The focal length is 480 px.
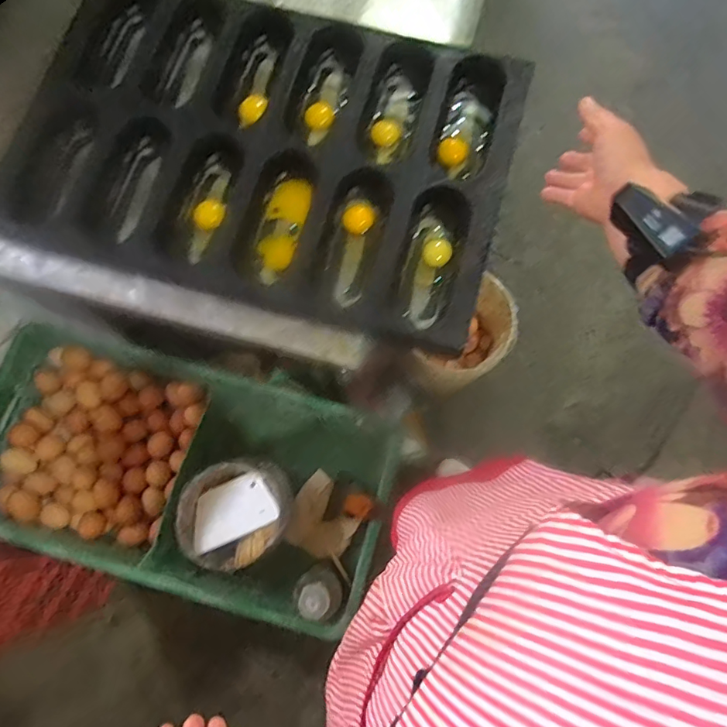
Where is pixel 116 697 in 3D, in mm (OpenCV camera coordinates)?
(-611, 826, 1146)

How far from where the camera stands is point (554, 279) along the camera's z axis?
1.428m

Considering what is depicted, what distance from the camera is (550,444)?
1.186 m

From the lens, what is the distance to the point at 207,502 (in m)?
0.801

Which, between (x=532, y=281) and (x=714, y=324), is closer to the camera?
(x=714, y=324)

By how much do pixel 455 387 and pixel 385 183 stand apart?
59.9 cm

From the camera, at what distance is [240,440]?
88.7cm

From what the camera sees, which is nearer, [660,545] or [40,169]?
[660,545]

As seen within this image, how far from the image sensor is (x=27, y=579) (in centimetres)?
84.8

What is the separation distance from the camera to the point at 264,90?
67.8 centimetres

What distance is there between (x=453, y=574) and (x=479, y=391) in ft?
3.121

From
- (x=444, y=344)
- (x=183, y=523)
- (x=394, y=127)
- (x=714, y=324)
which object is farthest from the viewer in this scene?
(x=183, y=523)

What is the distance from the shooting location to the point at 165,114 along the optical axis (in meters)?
0.644

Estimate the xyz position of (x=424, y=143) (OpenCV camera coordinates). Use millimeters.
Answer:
(76, -271, 621)

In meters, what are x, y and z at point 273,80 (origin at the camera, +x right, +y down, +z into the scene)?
(-0.119, -0.372, 0.670)

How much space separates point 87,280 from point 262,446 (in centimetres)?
41.5

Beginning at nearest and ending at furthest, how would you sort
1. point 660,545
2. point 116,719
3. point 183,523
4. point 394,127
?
1. point 660,545
2. point 394,127
3. point 183,523
4. point 116,719

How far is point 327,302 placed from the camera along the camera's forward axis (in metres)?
0.590

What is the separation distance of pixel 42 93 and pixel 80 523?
627mm

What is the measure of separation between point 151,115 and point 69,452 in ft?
1.827

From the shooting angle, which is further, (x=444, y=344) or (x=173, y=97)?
(x=173, y=97)

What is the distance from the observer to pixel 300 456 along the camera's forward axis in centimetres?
91.9

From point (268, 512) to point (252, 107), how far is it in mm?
584
